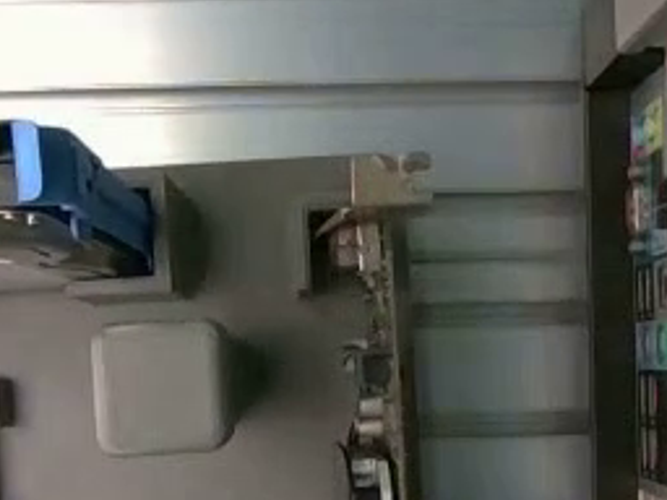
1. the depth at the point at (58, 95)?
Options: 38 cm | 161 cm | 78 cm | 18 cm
38 cm
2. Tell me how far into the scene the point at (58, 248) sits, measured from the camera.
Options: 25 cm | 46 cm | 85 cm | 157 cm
25 cm
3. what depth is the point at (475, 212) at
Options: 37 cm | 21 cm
37 cm
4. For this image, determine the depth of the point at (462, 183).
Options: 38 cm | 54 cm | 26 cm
38 cm
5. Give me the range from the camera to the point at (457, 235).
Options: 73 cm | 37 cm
37 cm
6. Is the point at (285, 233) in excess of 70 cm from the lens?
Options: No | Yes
No
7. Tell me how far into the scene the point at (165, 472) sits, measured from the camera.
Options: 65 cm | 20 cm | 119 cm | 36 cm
36 cm
